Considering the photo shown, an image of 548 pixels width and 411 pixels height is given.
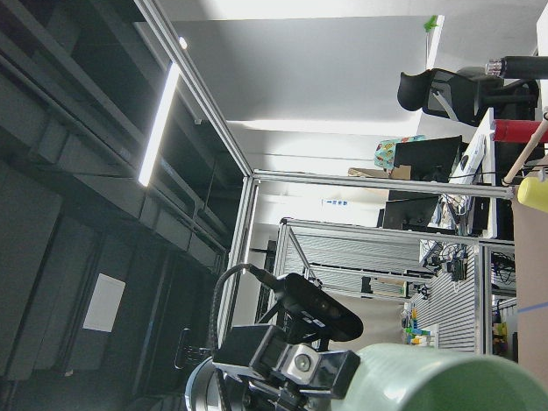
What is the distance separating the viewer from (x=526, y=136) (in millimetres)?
1166

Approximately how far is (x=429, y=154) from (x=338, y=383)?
2.146m

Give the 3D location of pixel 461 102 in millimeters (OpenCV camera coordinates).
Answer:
(1338, -738, 2868)

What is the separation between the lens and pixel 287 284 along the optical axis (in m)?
0.355

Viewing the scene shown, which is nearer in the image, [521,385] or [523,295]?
[521,385]

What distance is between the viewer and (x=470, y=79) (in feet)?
8.975

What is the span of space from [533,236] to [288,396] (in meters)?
1.191

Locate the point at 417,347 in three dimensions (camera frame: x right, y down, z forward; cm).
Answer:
(6.2, 6.1, 17.4)

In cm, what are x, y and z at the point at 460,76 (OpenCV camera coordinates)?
(127.4, -88.0, 274.2)

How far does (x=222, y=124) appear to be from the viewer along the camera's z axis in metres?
1.155

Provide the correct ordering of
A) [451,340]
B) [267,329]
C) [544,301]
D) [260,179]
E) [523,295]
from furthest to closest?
[451,340] → [260,179] → [523,295] → [544,301] → [267,329]

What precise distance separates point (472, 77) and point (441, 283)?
1.422 meters

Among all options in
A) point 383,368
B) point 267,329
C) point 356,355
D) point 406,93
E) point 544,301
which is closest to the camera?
point 383,368

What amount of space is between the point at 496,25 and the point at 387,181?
247.3cm

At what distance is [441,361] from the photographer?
140 mm

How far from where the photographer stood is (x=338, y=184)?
4.833 ft

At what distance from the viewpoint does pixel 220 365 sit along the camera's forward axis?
257 mm

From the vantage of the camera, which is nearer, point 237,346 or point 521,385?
point 521,385

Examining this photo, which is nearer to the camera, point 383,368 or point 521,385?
point 521,385

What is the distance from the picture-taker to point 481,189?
1350 mm

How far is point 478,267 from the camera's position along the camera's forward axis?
1.855m

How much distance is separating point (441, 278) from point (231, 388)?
260.8 cm
